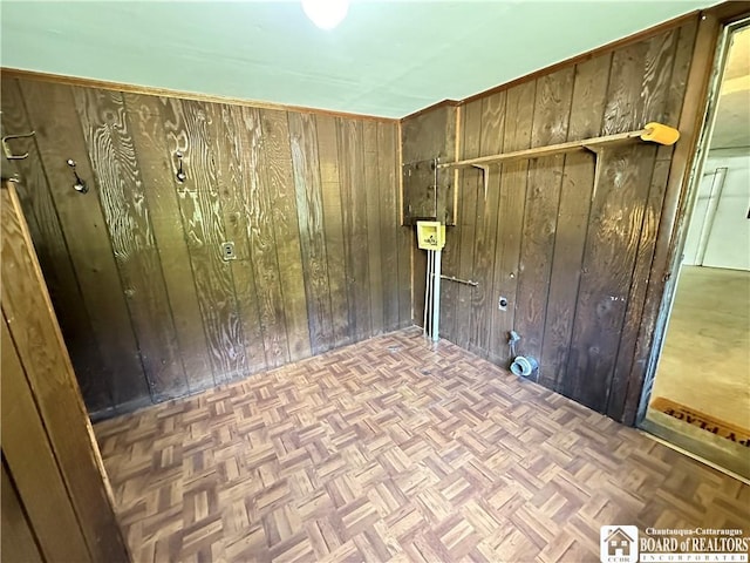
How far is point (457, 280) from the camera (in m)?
2.725
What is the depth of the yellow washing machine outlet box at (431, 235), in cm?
275.2
